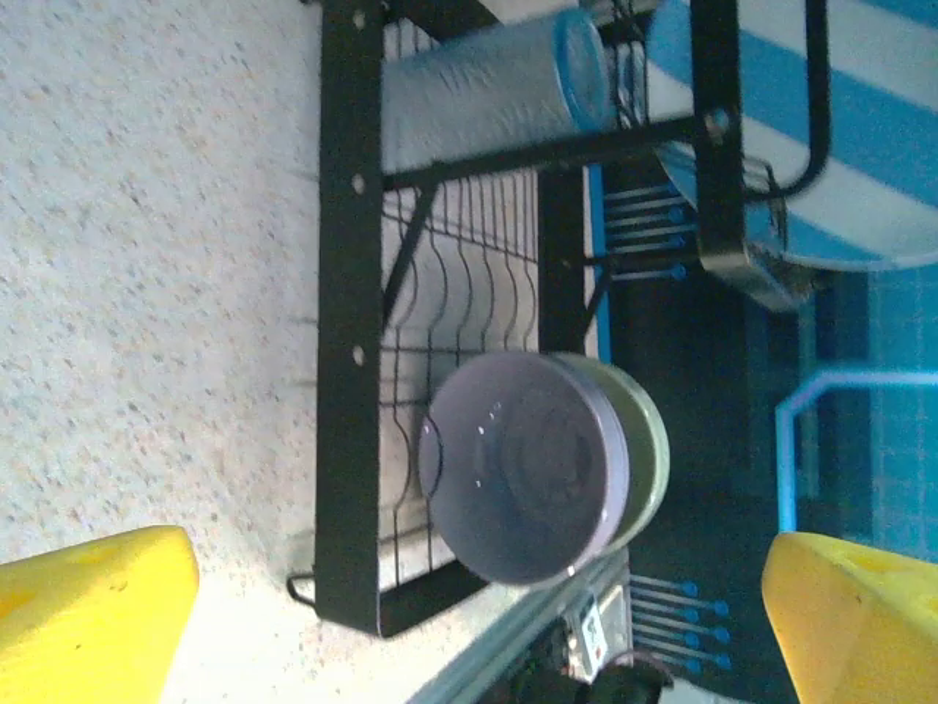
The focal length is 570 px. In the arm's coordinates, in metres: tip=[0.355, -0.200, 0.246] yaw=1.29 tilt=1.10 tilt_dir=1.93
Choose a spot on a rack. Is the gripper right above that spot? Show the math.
Rack: at (348, 294)
Spot straight below the gripper: left of the image
Gap right in the image ~ 0.143 m
Gap up in the image ~ 0.086 m
Image right, in the arm's axes = (cos(yaw), sin(yaw)) = (cos(1.29), sin(1.29)) = (0.277, 0.961)
Image up, in the arm's axes = (-sin(yaw), cos(yaw)) = (-0.961, 0.277)
Move = gap right * image right + gap up * image up = 0.143 * (0.277, 0.961) + 0.086 * (-0.961, 0.277) = (-0.043, 0.161) m
New position = tip + move = (0.355, -0.200) + (-0.043, 0.161) = (0.312, -0.039) m
Distance to move = sqrt((-0.043)**2 + 0.161**2) = 0.167 m
Lined up (within 0.02 m)? 0.167 >= 0.02, so no
